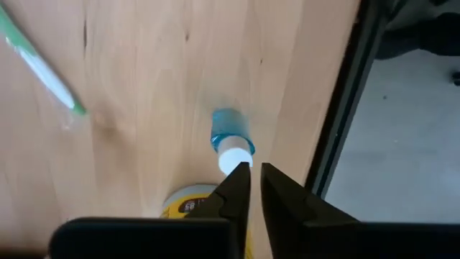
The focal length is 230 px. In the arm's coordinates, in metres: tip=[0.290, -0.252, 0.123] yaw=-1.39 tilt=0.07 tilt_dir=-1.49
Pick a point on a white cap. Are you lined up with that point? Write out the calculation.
White cap: pixel (233, 151)
Where the gripper would land: (240, 127)
Gap right in the picture ≈ -0.007 m
Gap up in the picture ≈ -0.008 m
Picture right, in the arm's axes = (cos(yaw), sin(yaw)) = (cos(-1.39), sin(-1.39)) = (0.180, -0.984)
Picture up, in the arm's axes = (-sin(yaw), cos(yaw)) = (0.984, 0.180)
Move = gap right × picture right + gap up × picture up = -0.007 × (0.180, -0.984) + (-0.008) × (0.984, 0.180) = (-0.009, 0.005) m
Goal = tip + move = (0.290, -0.252) + (-0.009, 0.005) = (0.281, -0.247) m
Length of the move = √((-0.009)² + 0.005²) = 0.010 m
Lined up (within 0.02 m)? 0.010 < 0.02, so yes
